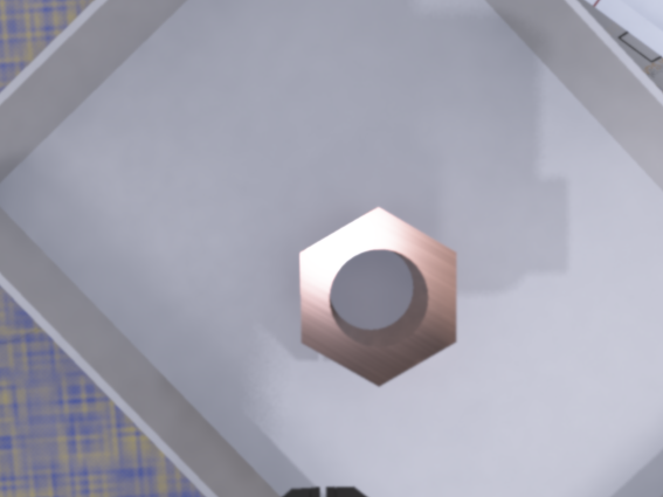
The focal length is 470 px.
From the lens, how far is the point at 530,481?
13.9 centimetres

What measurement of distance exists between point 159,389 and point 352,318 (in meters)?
0.057

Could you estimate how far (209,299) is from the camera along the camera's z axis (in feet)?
0.445

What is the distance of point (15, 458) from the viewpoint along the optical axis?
14.0 centimetres

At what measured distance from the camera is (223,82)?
13.3 cm

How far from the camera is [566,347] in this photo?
0.137 m

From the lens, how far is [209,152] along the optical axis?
0.439ft

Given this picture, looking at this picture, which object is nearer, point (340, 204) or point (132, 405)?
point (132, 405)

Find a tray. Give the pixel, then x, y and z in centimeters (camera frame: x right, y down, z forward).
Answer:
(312, 129), at (-0.5, -3.4, 13.4)

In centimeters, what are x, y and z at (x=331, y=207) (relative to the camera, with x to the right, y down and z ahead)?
(0.0, -1.2, 13.5)

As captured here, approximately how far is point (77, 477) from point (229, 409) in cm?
5.2

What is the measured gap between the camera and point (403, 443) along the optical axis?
138 mm

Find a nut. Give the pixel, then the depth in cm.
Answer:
[394,339], 12.0 cm

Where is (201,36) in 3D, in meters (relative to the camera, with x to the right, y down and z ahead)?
(-0.037, -0.061, 0.132)

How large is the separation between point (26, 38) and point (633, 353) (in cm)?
20.0

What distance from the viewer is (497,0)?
0.129 metres

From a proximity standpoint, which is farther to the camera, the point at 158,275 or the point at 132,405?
the point at 158,275

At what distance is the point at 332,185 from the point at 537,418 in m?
0.090
